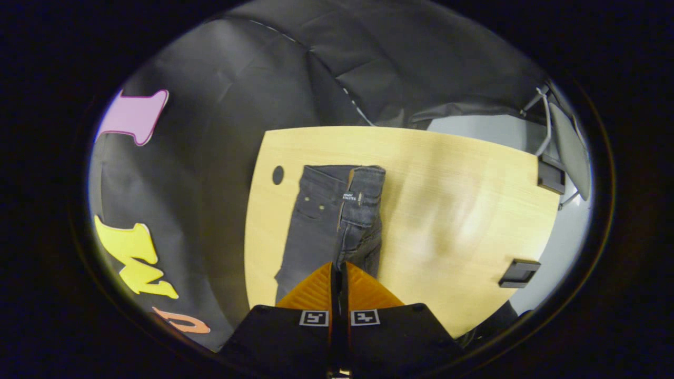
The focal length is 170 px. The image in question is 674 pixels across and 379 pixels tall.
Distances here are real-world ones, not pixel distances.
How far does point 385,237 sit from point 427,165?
0.153 m

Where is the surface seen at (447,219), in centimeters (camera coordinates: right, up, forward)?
(16.7, -4.5, 21.8)

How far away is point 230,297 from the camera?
17.37 inches

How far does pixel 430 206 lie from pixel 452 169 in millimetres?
74

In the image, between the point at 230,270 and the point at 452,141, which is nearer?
the point at 452,141

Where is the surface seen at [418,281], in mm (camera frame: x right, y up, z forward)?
(137, -171, 229)

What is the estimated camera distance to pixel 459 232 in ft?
0.670

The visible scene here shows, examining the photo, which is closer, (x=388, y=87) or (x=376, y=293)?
(x=376, y=293)

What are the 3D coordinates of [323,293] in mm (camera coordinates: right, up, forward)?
(-9, -73, 91)

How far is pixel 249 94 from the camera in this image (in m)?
0.379

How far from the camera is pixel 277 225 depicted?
1.422 ft

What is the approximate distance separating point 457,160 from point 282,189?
399 millimetres

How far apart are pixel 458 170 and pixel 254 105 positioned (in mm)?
559

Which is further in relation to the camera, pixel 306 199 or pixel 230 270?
pixel 230 270

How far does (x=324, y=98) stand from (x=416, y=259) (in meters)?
0.684

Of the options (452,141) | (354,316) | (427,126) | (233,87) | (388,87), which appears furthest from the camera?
(427,126)

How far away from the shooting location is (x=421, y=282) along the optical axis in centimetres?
22.6

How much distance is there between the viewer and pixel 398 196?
0.266 metres

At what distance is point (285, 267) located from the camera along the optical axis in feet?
1.282

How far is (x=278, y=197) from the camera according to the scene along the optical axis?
0.436 m

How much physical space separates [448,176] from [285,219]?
379 mm

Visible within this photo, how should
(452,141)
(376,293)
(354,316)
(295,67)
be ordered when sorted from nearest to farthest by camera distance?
(354,316)
(376,293)
(452,141)
(295,67)

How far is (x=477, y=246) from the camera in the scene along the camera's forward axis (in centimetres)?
18.3
